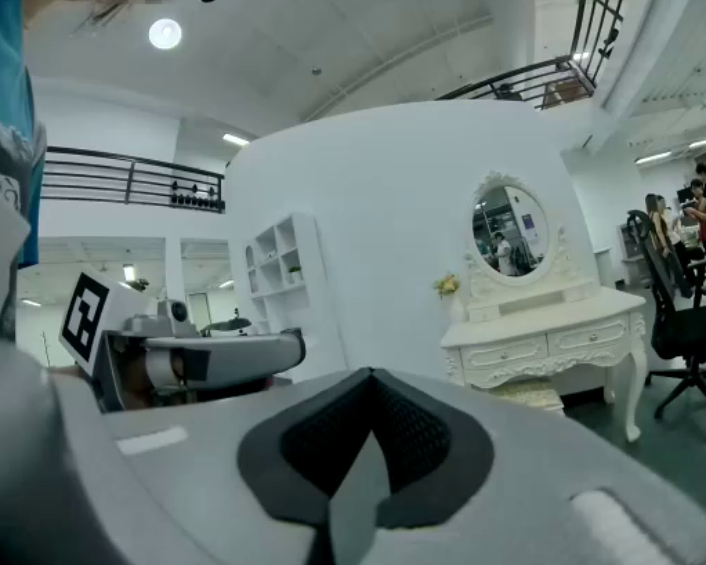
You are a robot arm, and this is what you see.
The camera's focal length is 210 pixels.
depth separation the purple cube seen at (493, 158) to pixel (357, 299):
Can't see any purple cube.
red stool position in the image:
Not in this picture.
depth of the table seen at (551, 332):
0.66 m.
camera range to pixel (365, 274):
1.64 m.
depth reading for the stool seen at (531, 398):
0.71 m.
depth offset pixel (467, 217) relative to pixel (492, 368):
0.36 m.
